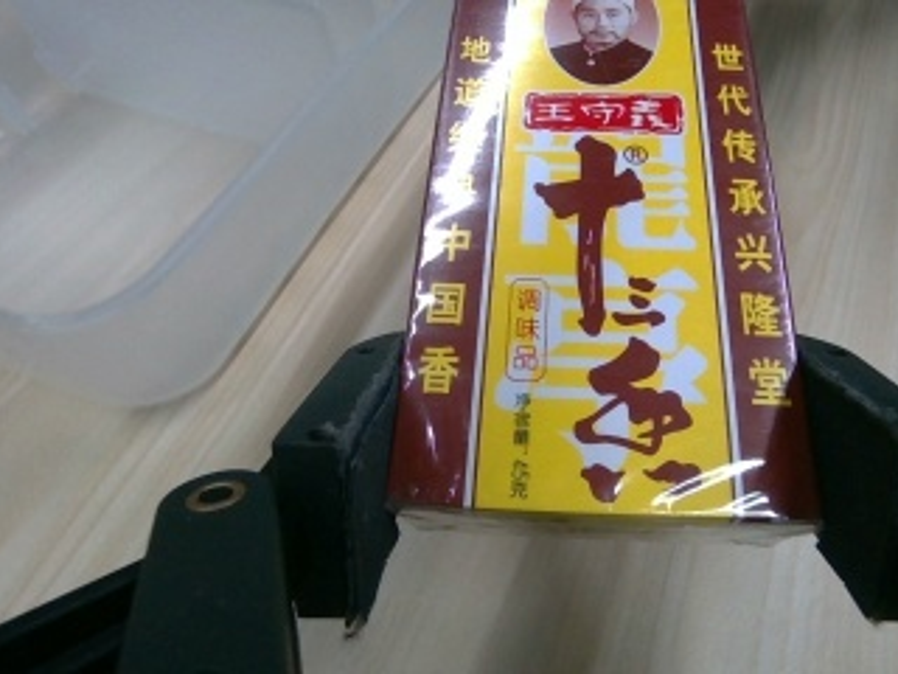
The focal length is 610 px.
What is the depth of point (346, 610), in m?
0.072
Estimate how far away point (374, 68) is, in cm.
18.9
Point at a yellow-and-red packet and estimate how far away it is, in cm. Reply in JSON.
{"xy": [601, 400], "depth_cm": 8.5}
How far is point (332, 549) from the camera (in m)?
0.070
